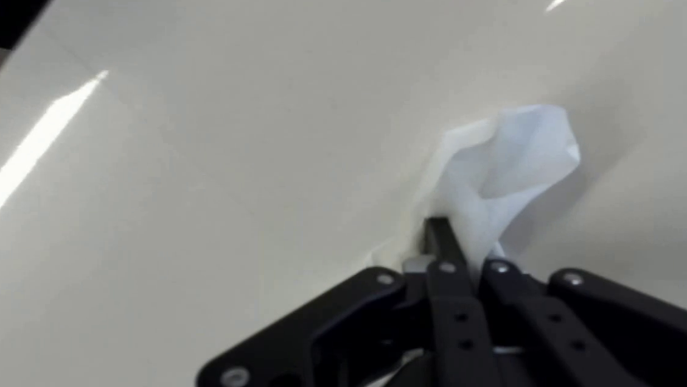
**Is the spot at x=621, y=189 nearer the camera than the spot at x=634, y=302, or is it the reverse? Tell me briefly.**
It looks like the spot at x=634, y=302 is nearer.

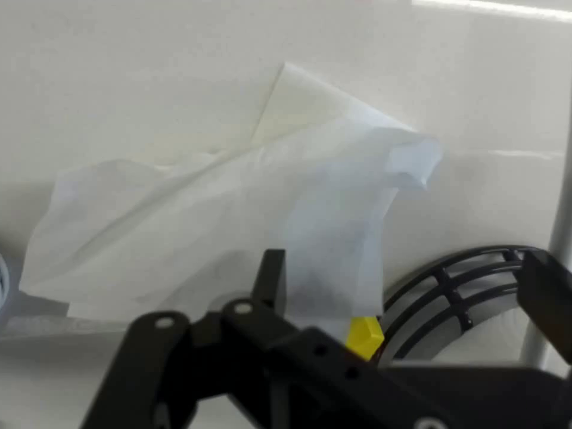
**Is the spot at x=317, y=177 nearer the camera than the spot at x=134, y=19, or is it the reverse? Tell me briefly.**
It looks like the spot at x=134, y=19 is nearer.

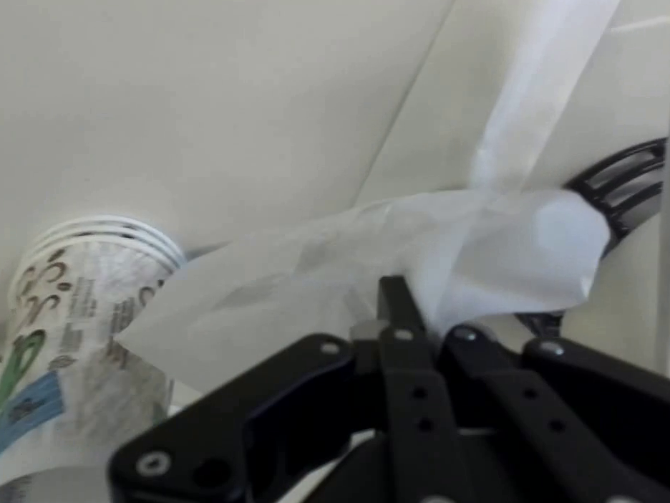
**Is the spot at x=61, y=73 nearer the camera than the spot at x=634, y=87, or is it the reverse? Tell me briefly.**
It looks like the spot at x=61, y=73 is nearer.

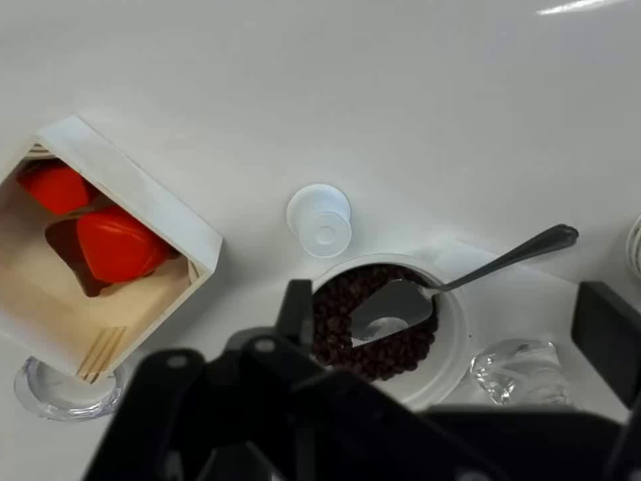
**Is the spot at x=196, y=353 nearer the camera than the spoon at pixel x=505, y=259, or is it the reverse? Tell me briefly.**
It looks like the spot at x=196, y=353 is nearer.

